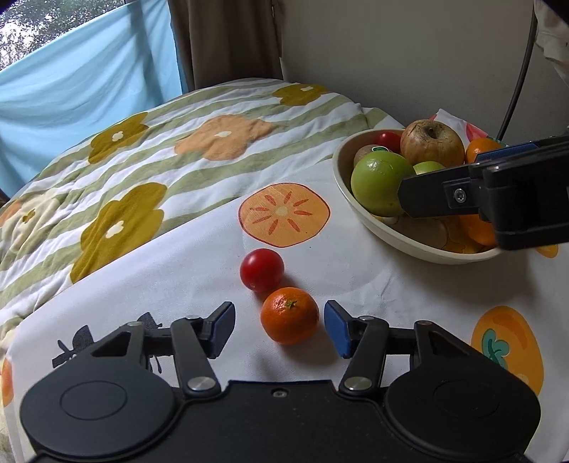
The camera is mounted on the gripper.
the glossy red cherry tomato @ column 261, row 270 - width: 30 mm
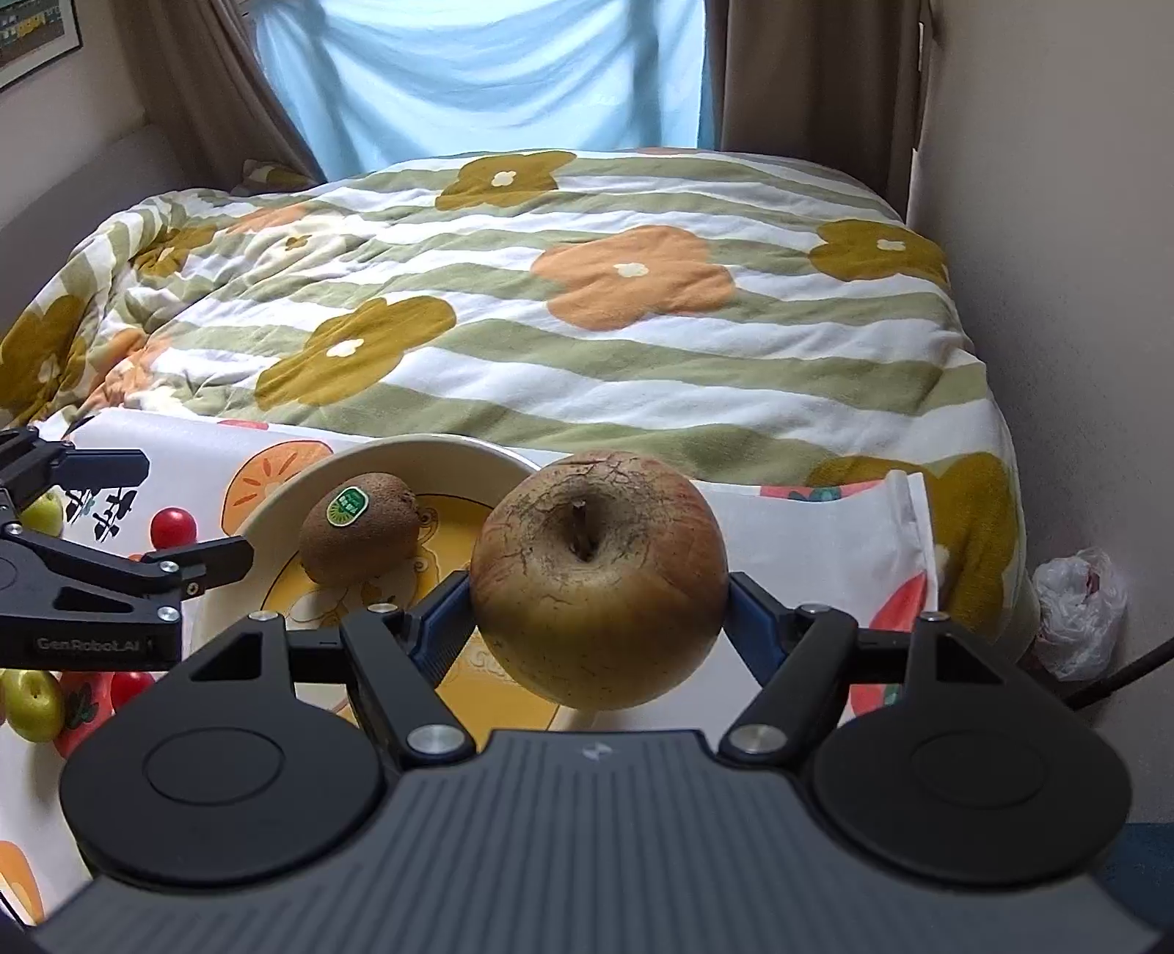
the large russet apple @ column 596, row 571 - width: 58 mm
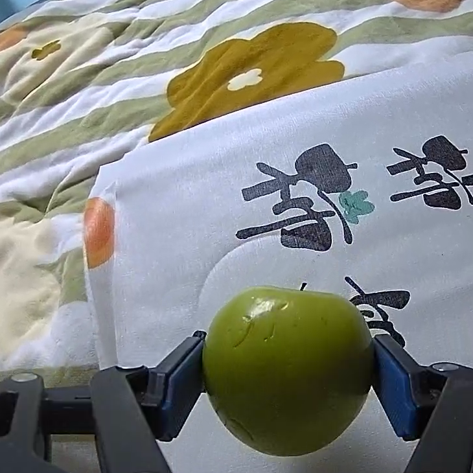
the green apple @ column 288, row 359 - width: 47 mm
